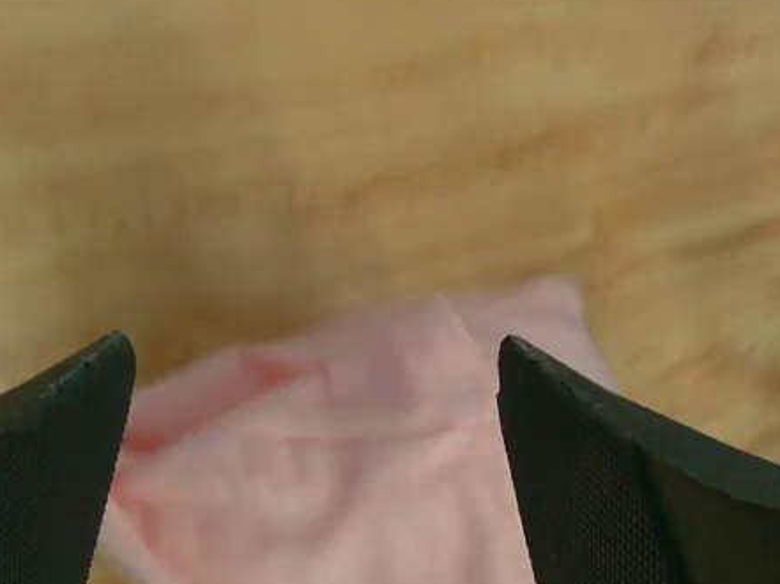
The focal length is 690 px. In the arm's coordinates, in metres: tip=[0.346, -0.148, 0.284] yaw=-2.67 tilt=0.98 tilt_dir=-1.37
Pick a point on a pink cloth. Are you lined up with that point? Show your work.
Pink cloth: pixel (312, 496)
Where the gripper would land if lowered straight down: (140, 322)
Offset right in the image ≈ 0.113 m
Offset up in the image ≈ -0.114 m
Image right, in the arm's axes = (cos(yaw), sin(yaw)) = (cos(-2.67), sin(-2.67)) = (-0.891, -0.454)
Image up, in the arm's axes = (-sin(yaw), cos(yaw)) = (0.454, -0.891)
Move = offset right · image right + offset up · image up = 0.113 · (-0.891, -0.454) + (-0.114) · (0.454, -0.891) = (-0.152, 0.050) m
Target = tip + move = (0.346, -0.148) + (-0.152, 0.050) = (0.194, -0.098) m
Distance to move = √((-0.152)² + 0.050²) = 0.160 m
Lined up (within 0.02 m)? 0.160 ≥ 0.02, so no
